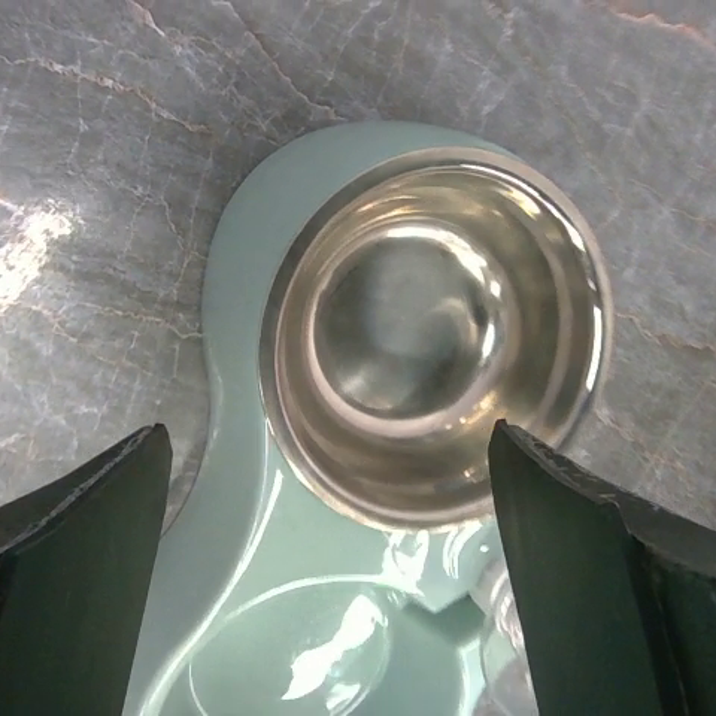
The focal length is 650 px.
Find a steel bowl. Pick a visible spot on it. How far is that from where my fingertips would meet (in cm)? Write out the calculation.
Where the fingertips would meet: pixel (330, 440), depth ≈ 14.9 cm
Steel bowl: pixel (436, 319), depth ≈ 27.4 cm
Forward = object depth - fingertip depth = 27.4 - 14.9 = 12.5 cm
Right of the fingertips ≈ 4.3 cm
Down from the fingertips ≈ -3.5 cm
Straight-line distance = √(forward² + right² + down²) = √(12.5² + 4.3² + (-3.5)²) = 13.7 cm
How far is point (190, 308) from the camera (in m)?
0.245
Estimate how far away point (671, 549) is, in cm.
7.9
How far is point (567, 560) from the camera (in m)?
0.100
